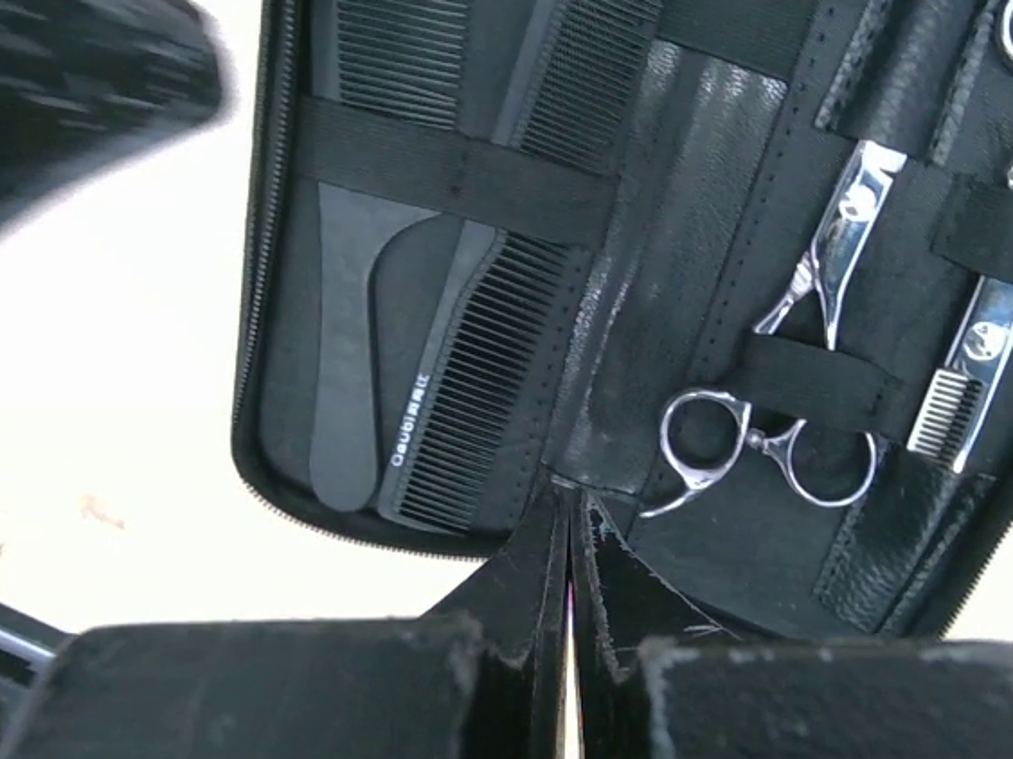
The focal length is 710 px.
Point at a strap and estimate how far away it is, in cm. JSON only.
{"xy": [360, 151], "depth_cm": 17.8}
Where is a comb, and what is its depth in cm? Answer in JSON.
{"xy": [477, 412], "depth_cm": 19.6}
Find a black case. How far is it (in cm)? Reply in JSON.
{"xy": [565, 175], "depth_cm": 17.5}
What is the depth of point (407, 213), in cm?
18.1
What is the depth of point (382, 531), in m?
0.220
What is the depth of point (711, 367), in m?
0.186
